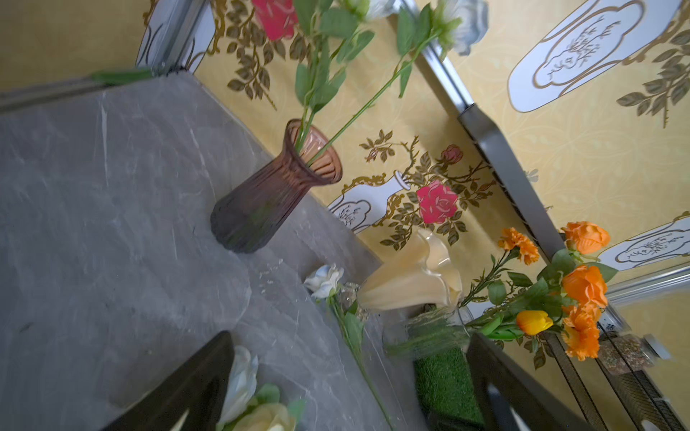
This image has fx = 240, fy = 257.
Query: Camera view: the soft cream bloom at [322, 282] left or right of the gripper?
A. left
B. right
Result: A
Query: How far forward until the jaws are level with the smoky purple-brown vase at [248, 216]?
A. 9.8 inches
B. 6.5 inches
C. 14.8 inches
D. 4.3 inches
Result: A
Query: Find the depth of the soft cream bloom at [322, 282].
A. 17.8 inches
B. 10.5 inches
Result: A
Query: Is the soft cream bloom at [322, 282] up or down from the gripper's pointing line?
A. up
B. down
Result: B
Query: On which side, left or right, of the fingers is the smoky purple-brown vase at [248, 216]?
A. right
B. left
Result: B
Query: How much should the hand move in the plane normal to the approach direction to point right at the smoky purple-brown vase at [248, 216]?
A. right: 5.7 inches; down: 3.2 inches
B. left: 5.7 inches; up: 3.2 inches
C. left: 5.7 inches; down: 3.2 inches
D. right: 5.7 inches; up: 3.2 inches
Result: C
